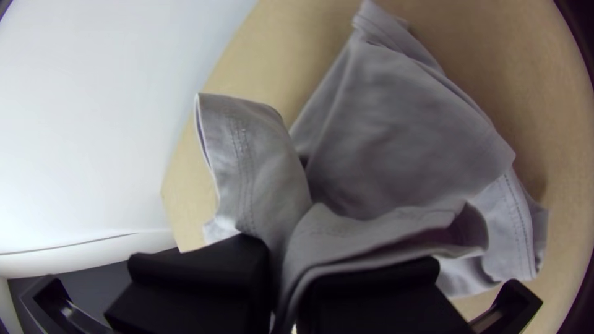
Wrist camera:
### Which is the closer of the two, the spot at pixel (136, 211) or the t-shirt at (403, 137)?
Going with the t-shirt at (403, 137).

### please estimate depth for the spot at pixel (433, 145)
Approximately 114 millimetres.

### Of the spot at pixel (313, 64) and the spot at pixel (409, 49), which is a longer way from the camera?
The spot at pixel (313, 64) is further.

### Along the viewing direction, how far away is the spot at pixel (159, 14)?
Approximately 176 millimetres.

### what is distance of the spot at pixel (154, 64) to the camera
Approximately 238 millimetres.

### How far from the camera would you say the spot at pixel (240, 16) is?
Roughly 243 millimetres from the viewpoint.

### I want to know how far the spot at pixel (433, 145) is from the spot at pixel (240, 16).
Close to 288 millimetres.

